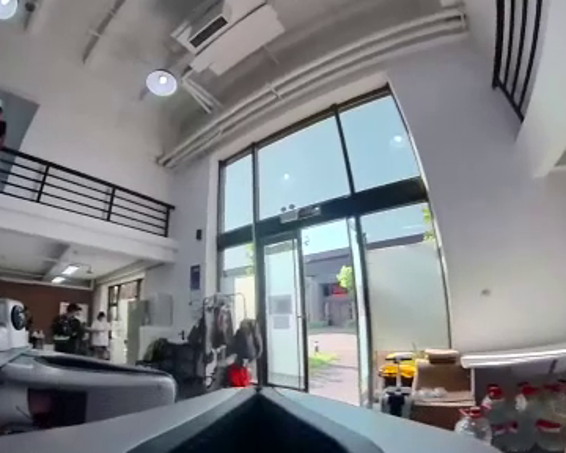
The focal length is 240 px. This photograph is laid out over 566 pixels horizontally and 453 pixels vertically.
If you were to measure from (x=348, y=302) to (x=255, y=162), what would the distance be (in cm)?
291.8

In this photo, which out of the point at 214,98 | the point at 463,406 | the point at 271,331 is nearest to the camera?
the point at 463,406

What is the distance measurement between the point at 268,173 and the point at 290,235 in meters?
1.274

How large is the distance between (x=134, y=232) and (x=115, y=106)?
109.68 inches

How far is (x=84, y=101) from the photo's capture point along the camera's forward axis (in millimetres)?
3587

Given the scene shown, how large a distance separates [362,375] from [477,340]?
1322 mm

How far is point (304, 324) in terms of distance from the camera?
3039 millimetres

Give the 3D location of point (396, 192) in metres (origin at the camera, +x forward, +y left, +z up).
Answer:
(2.888, -1.416, 0.447)

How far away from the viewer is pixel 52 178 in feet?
9.762

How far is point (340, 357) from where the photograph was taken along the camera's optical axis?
2689mm

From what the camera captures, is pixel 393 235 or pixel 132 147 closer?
pixel 393 235

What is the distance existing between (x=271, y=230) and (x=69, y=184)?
11.740 ft

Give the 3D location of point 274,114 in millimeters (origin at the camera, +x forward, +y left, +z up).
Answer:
(4039, 126, 1952)

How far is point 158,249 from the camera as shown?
420.3cm

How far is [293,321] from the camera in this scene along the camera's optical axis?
123.39 inches

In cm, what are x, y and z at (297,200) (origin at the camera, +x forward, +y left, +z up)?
(366.6, -22.8, 39.7)

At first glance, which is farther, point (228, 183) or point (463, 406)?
point (228, 183)

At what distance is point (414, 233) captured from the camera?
2682 millimetres

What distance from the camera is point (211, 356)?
323.1 centimetres

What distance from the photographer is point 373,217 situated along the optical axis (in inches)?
118.95

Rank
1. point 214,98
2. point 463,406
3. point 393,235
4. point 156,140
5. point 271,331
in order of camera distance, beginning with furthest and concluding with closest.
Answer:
point 156,140 > point 214,98 > point 271,331 > point 393,235 > point 463,406

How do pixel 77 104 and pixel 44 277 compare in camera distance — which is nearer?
pixel 77 104

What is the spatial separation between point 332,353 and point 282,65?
470.7 centimetres
